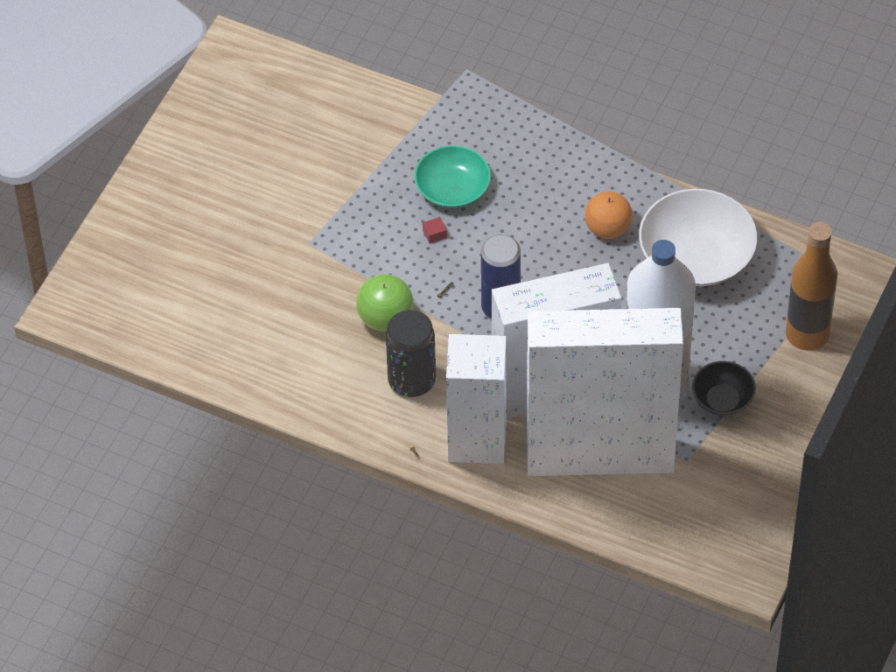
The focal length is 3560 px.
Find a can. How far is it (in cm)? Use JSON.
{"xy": [498, 267], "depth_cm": 473.0}
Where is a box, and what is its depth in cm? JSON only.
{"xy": [476, 398], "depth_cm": 458.1}
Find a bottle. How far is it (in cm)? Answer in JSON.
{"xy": [812, 292], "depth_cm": 469.3}
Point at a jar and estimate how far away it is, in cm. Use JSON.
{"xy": [410, 353], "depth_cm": 468.1}
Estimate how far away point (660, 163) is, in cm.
617.9
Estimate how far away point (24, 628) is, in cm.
566.5
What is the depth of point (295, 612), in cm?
567.5
